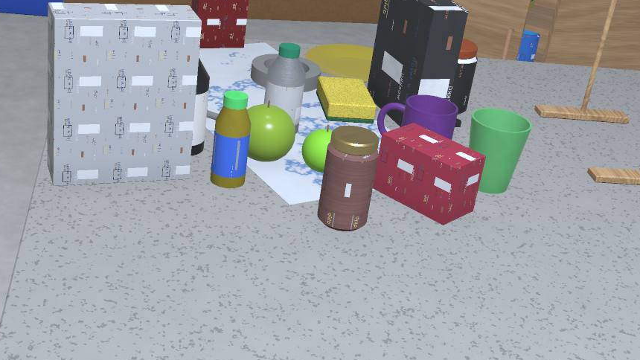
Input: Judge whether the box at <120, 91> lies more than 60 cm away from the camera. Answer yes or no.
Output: yes
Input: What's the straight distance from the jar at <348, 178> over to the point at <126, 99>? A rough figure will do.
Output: 28 cm
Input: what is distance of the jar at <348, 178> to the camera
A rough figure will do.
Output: 110 cm
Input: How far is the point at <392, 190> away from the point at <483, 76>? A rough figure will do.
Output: 57 cm
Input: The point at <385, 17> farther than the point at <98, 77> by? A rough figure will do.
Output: 38 cm
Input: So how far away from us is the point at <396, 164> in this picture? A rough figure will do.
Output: 121 cm
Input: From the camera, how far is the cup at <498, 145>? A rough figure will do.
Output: 124 cm
